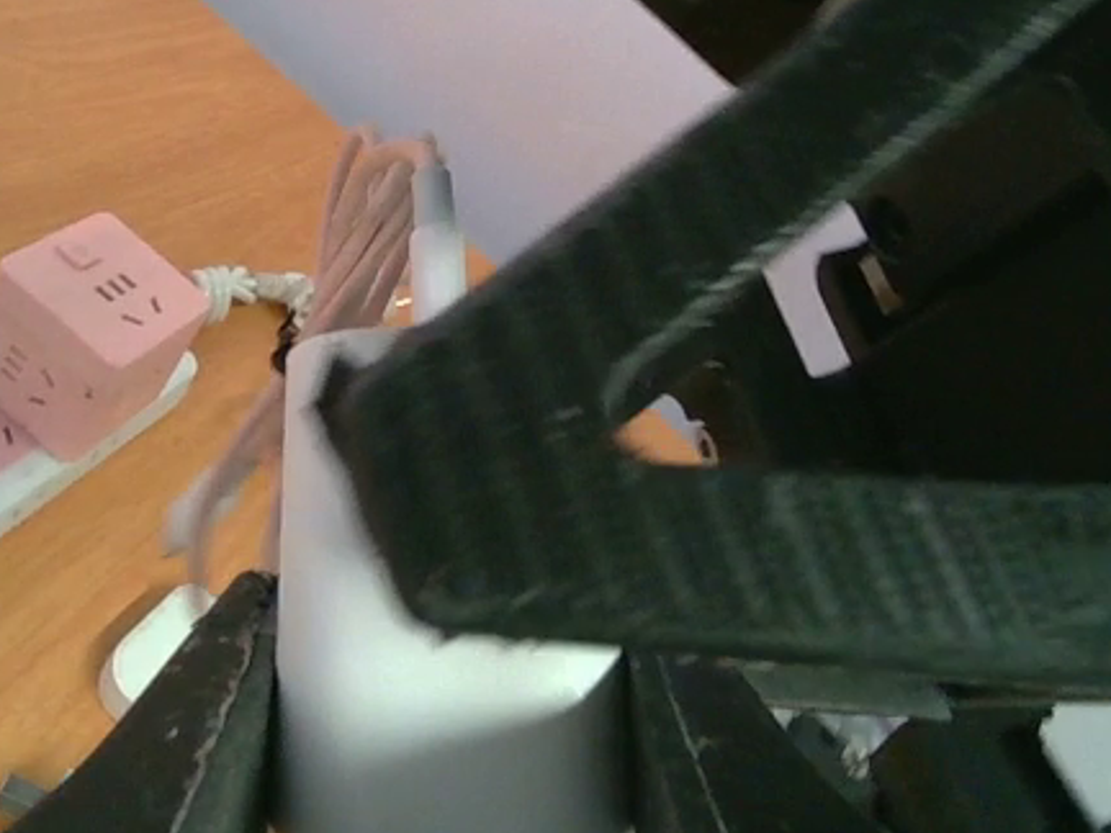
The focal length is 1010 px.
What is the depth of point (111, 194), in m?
0.540
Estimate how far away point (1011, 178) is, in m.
0.105
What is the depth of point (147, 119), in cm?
60.3
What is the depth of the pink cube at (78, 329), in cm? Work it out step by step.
True size ≈ 7.9 cm
Edges: (6, 409), (151, 250)
Apparent size = √((151 − 6)² + (409 − 250)²) = 215 px
Depth = focal length × true size ÷ apparent size = 1010 × 7.9 ÷ 215 = 37.1 cm
